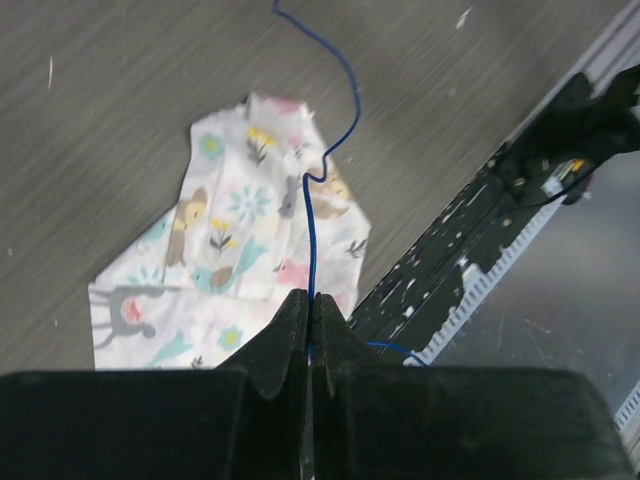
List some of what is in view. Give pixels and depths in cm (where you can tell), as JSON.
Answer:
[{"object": "thin blue cable", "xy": [312, 236]}, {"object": "white cloth", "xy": [222, 251], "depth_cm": 41.9}, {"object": "dark grey table", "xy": [42, 150], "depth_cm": 37.4}]

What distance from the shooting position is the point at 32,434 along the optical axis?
0.101ft

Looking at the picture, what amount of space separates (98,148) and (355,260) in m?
0.267

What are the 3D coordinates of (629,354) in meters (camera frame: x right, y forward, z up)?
(0.488, 0.679, -0.181)

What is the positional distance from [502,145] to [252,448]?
1.903 ft

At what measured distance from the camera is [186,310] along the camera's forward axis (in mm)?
425

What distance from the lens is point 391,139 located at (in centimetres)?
49.8

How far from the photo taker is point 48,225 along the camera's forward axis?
380 mm

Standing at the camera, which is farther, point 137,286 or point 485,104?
point 485,104

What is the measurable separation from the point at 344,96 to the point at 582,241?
412 mm

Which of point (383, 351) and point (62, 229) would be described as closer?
point (62, 229)

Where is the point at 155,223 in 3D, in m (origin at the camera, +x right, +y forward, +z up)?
(-0.157, 0.409, 0.016)

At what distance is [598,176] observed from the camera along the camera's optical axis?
62.2 centimetres

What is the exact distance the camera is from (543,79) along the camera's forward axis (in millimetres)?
570

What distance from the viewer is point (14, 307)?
0.376m

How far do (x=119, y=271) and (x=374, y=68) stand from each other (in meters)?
0.342

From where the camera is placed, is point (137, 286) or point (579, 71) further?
point (579, 71)

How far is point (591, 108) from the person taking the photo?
49.7 centimetres
